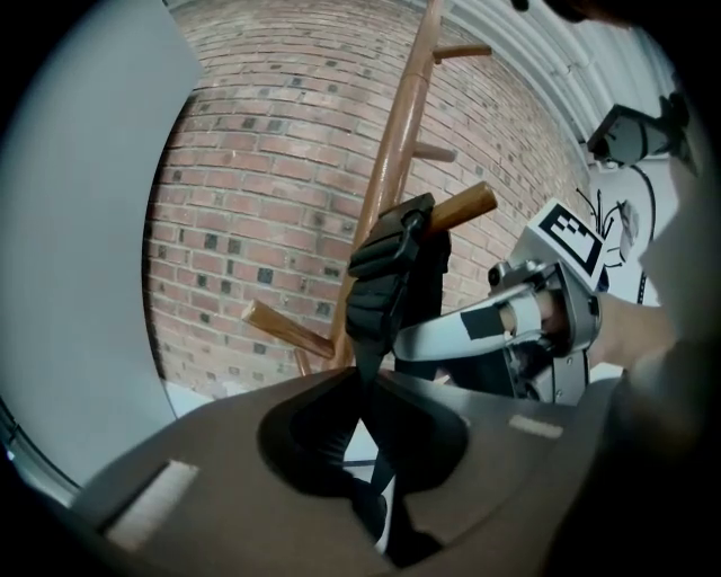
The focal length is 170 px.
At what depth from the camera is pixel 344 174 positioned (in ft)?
1.294

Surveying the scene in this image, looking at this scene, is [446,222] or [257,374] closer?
[446,222]

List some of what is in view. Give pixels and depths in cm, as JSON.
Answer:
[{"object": "rack peg", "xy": [464, 207], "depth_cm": 8.0}]

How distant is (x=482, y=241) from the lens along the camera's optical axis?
516 mm

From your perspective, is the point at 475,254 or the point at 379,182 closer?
the point at 379,182

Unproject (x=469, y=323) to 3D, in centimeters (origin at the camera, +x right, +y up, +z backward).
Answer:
(6.9, -2.3, -9.4)

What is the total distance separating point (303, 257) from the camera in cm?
43.3

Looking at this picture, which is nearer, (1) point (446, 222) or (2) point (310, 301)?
(1) point (446, 222)

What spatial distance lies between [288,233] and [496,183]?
0.739 meters

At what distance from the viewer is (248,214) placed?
0.376m

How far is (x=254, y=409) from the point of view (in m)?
0.046

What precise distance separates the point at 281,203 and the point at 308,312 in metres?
0.306

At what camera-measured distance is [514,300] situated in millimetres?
86

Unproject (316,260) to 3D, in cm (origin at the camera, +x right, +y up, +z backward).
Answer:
(-11.5, 7.2, -44.1)

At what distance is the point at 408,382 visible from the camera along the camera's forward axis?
0.254 ft

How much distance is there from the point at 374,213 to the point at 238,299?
0.470 m

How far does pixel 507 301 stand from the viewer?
8.8 centimetres

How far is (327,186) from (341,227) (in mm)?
114
